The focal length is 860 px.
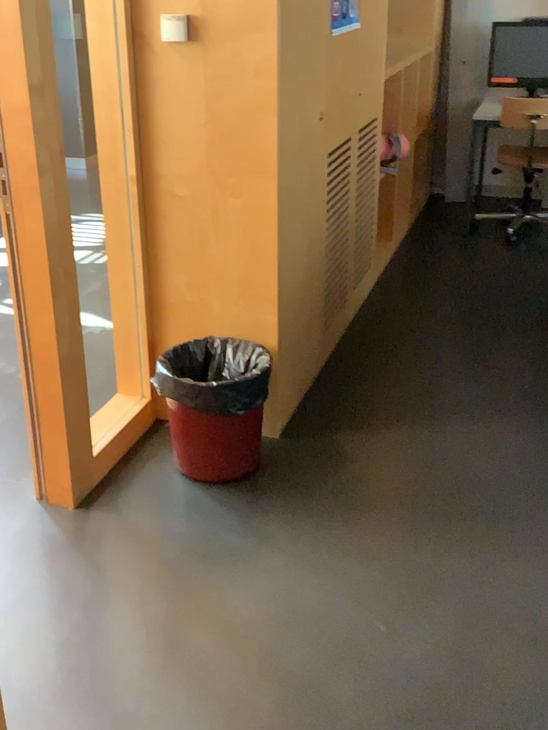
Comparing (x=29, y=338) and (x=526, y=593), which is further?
(x=29, y=338)

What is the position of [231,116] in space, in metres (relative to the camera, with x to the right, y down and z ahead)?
(-0.13, -0.78, 2.64)

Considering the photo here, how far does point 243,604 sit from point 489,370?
1698 millimetres

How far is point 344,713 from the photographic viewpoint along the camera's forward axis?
196 cm

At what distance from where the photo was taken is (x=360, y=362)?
11.9 feet

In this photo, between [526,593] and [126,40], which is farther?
[126,40]

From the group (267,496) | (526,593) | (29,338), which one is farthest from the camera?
(267,496)

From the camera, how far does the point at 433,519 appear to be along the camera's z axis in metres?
2.61

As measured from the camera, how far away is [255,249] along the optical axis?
2801 mm

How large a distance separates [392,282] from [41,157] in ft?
8.42

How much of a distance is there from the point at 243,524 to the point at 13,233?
3.51ft

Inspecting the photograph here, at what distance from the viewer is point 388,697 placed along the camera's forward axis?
2.00 meters

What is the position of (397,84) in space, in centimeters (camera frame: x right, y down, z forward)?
(69, -158, 475)

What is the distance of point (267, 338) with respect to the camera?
2.90 metres

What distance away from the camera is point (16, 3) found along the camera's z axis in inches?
80.6

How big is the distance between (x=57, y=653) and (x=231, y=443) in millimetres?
871

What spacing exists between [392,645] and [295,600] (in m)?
0.28

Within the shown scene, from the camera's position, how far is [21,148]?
7.26 feet

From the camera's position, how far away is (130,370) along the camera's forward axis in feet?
10.3

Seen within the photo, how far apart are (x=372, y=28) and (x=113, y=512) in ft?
7.36

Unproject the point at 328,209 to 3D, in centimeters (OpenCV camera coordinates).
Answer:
(22, -63, 345)

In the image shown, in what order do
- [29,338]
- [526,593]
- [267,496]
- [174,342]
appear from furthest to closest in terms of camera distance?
[174,342] > [267,496] > [29,338] > [526,593]
